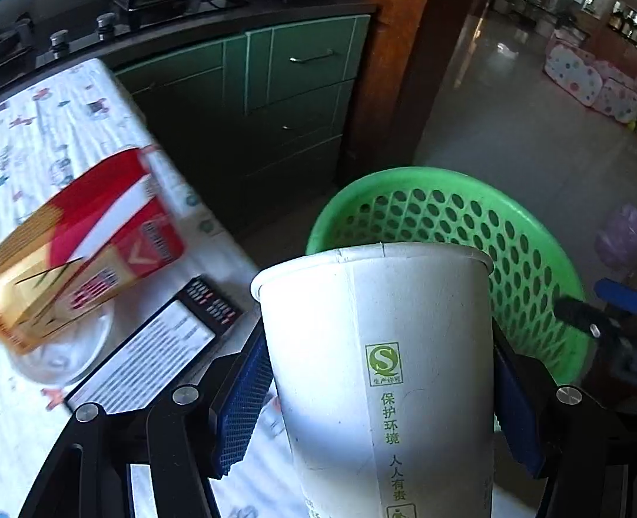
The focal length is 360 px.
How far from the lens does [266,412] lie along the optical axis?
0.200 m

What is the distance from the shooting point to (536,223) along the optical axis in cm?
34.2

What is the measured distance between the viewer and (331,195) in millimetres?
1373

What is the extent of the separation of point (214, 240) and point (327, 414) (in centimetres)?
20.9

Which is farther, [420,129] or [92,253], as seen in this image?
[420,129]

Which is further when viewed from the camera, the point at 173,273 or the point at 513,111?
the point at 513,111

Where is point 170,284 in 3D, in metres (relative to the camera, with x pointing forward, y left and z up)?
(0.242, 0.105, -0.019)

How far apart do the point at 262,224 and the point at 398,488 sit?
1.186 m

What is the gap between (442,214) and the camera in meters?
0.403

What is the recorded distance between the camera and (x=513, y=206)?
35.5 centimetres

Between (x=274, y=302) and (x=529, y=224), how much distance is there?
35.1 cm

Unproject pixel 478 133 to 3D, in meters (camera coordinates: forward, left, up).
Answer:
(1.869, -0.913, 0.726)

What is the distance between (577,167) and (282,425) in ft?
8.040

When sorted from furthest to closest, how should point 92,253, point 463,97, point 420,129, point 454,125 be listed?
1. point 463,97
2. point 454,125
3. point 420,129
4. point 92,253

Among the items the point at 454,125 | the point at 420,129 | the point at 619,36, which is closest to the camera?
the point at 420,129

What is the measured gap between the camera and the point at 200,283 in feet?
0.730

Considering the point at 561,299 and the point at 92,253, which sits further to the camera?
the point at 561,299

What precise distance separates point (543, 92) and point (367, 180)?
3228mm

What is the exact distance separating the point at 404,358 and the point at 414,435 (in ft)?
0.063

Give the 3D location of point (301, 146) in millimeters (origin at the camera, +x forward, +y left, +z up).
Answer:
(1074, 59, 340)

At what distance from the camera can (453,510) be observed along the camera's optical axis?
7.4 centimetres

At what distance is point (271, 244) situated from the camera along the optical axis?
1.206 m

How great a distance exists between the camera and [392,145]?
1198mm
